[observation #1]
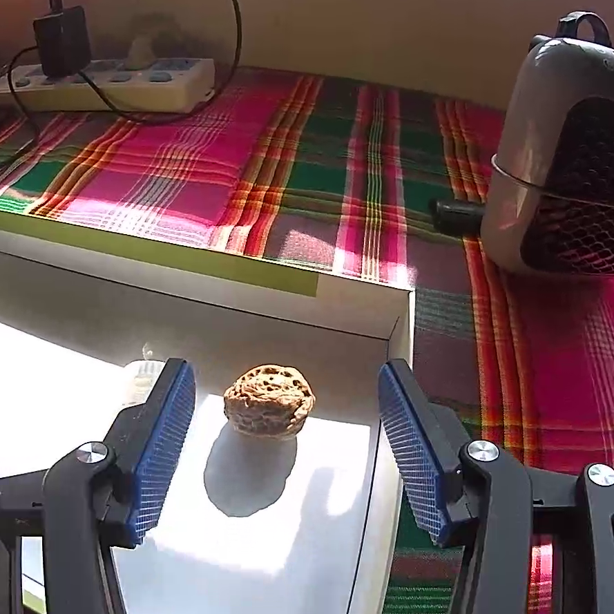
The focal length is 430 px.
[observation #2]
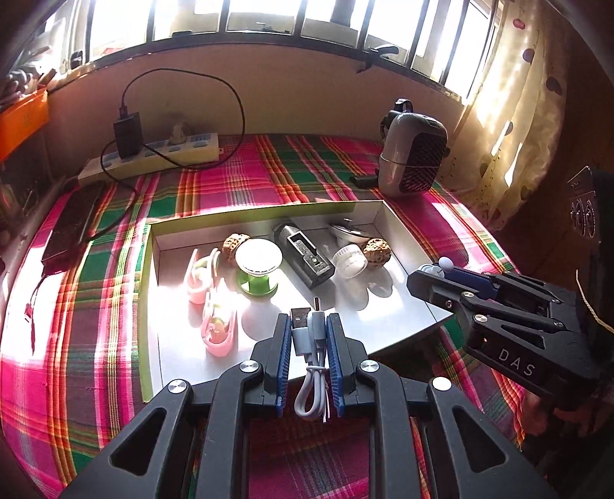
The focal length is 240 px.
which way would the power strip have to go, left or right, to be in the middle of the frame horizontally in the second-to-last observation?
right
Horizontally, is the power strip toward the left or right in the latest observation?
left
